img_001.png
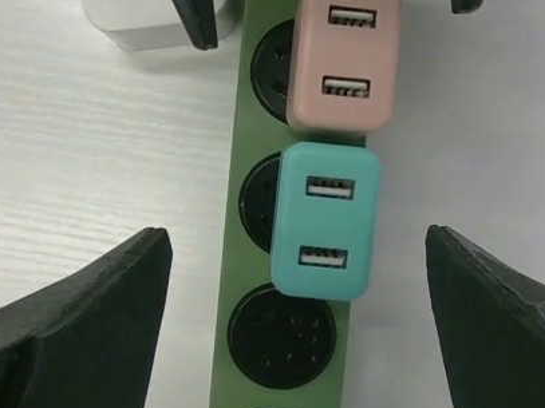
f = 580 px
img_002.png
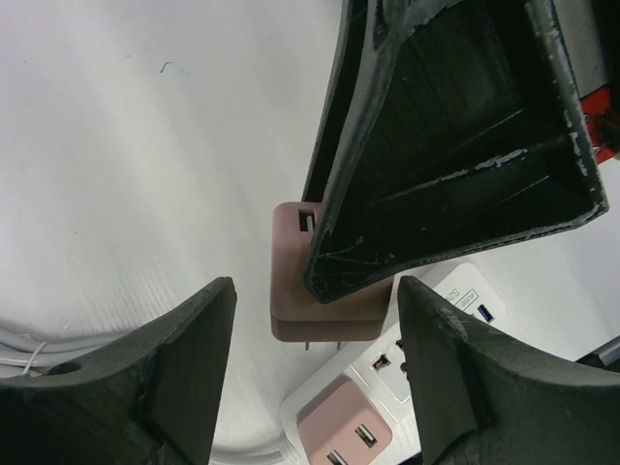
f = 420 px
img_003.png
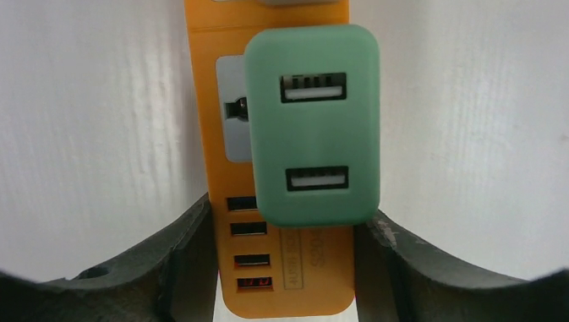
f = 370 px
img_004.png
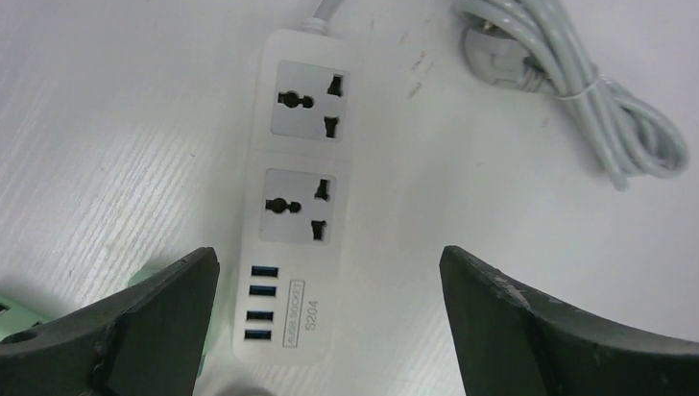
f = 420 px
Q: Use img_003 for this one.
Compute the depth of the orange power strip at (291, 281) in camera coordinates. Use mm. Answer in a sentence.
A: The orange power strip at (291, 281) sits 125 mm from the camera.
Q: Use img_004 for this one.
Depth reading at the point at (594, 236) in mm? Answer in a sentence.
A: The camera is separated from the point at (594, 236) by 282 mm.
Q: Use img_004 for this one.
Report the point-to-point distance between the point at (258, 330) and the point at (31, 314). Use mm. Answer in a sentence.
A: The straight-line distance between the point at (258, 330) and the point at (31, 314) is 109 mm.
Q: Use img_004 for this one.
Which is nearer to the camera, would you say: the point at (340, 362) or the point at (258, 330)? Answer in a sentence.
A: Between the point at (340, 362) and the point at (258, 330), the one that comes first in depth is the point at (258, 330).
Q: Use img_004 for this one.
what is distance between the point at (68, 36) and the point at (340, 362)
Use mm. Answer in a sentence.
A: Going straight from the point at (68, 36) to the point at (340, 362) covers 219 mm.
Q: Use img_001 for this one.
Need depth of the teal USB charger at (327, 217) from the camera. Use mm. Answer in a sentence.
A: Along the camera's viewing axis, the teal USB charger at (327, 217) is 148 mm out.
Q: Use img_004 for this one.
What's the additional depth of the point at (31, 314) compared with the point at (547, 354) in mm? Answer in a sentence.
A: With the point at (547, 354) set to zero depth, the point at (31, 314) sits at 112 mm.
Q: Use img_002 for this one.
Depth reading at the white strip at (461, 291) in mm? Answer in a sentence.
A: Along the camera's viewing axis, the white strip at (461, 291) is 264 mm out.
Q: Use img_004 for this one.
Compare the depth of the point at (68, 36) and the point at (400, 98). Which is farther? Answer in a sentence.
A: Of the two, the point at (68, 36) and the point at (400, 98), the farther is the point at (400, 98).
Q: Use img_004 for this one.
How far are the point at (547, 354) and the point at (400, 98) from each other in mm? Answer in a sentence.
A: Measured in 3D, the distance from the point at (547, 354) to the point at (400, 98) is 180 mm.
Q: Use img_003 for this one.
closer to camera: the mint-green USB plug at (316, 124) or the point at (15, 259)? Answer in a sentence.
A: Looking at the mint-green USB plug at (316, 124) and the point at (15, 259), the camera sits closer to the mint-green USB plug at (316, 124).
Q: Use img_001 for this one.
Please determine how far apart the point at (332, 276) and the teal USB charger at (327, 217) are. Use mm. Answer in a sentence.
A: The distance separating the point at (332, 276) and the teal USB charger at (327, 217) is roughly 15 mm.
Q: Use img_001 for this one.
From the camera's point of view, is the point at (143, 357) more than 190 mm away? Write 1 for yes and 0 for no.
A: 0
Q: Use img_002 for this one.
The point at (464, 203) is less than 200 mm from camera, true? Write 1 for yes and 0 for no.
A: 1
